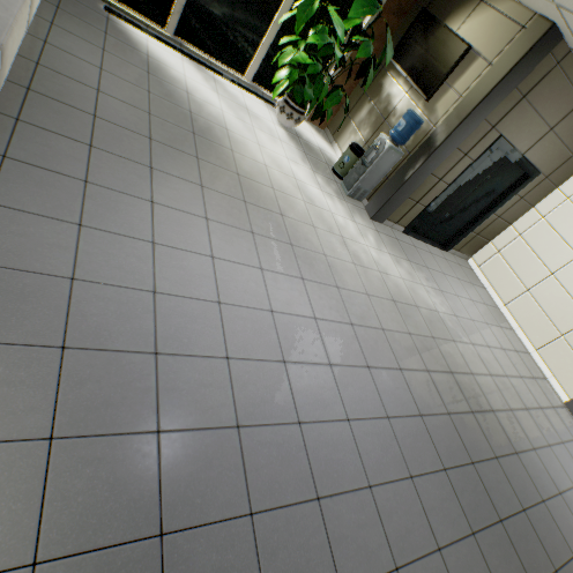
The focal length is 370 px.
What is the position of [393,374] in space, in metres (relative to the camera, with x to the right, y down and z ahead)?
(1.11, 0.90, 3.70)

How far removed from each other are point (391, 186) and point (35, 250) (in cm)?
479

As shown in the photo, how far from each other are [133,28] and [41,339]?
202 inches

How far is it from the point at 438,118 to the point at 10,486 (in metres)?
5.93

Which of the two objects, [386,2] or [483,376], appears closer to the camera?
[483,376]

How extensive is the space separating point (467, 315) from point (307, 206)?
3.18m

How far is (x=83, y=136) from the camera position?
3382mm

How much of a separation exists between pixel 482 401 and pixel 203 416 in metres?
3.59

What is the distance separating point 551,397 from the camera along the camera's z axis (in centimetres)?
565

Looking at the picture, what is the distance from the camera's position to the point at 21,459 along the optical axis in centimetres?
179

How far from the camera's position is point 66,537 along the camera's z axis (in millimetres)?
1702

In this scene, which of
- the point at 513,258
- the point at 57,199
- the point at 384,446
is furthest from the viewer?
the point at 513,258

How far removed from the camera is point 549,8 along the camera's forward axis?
383cm

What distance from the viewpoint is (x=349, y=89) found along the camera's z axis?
23.0 feet

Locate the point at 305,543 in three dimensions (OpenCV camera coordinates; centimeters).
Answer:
(12, 152, 221)

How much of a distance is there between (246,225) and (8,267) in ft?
6.79

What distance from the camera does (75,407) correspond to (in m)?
2.04

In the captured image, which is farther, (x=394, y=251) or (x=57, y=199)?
(x=394, y=251)

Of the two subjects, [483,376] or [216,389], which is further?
[483,376]

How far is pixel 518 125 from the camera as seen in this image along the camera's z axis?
16.8 feet

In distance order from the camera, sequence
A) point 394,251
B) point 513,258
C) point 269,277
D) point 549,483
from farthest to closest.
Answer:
point 513,258 → point 394,251 → point 549,483 → point 269,277

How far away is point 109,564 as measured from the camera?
172cm

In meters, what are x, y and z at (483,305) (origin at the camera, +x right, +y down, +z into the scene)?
(3.66, 0.35, 6.53)
